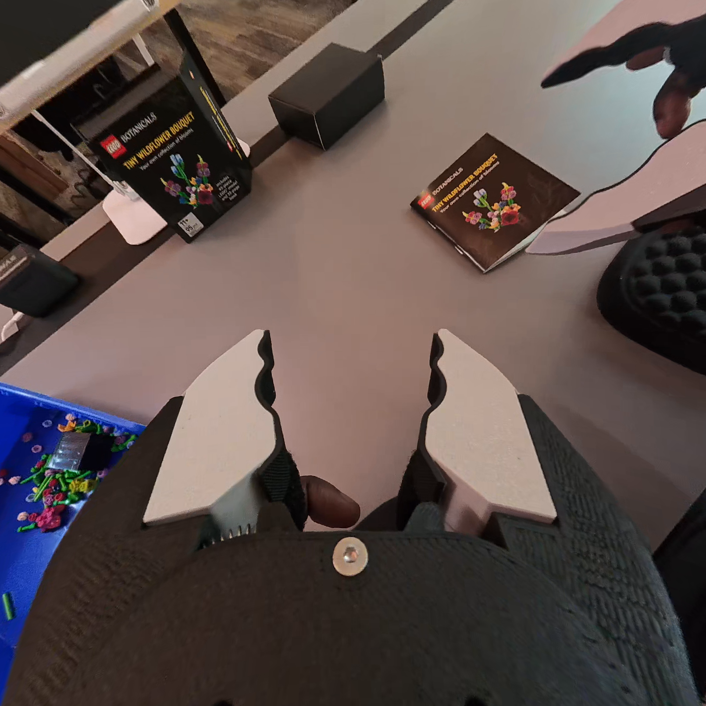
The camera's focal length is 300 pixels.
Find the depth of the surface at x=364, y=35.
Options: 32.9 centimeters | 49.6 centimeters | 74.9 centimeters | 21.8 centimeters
49.6 centimeters
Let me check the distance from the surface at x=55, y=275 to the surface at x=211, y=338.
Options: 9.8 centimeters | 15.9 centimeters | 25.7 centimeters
25.7 centimeters
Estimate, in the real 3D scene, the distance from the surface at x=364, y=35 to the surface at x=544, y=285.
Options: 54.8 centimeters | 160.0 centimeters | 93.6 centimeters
54.8 centimeters
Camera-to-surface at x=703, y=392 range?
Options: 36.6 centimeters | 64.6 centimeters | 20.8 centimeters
20.8 centimeters
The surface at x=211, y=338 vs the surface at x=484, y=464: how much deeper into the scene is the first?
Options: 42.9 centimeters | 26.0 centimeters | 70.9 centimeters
26.0 centimeters
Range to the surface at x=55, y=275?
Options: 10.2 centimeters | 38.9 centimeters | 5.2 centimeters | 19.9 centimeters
38.9 centimeters
